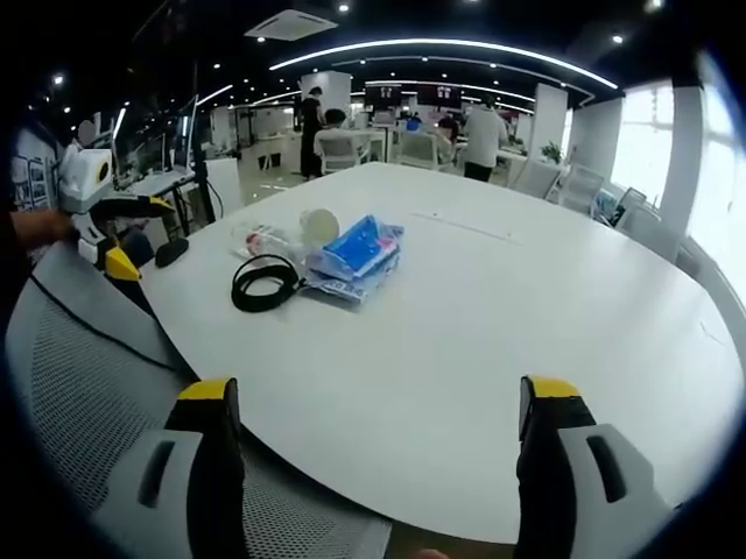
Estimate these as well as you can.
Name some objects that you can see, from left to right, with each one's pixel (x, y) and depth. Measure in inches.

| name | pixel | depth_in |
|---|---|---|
| coiled black cable | [291, 283] | 13.4 |
| white office chair | [339, 153] | 107.0 |
| blue plastic package | [349, 268] | 13.6 |
| white office chair | [419, 149] | 91.2 |
| white office chair | [536, 178] | 50.4 |
| green potted plant | [551, 151] | 96.5 |

